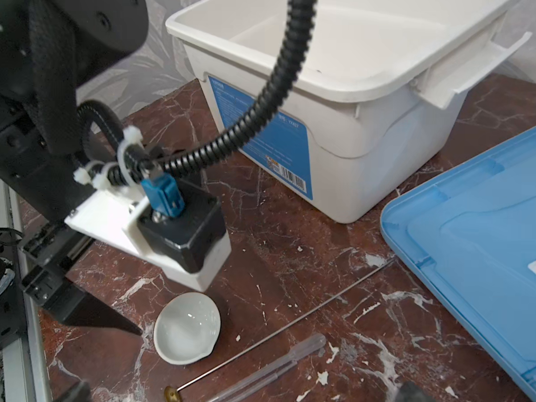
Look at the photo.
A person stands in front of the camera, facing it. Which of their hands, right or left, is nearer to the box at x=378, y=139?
Left.
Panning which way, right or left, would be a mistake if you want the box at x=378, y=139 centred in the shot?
Left.
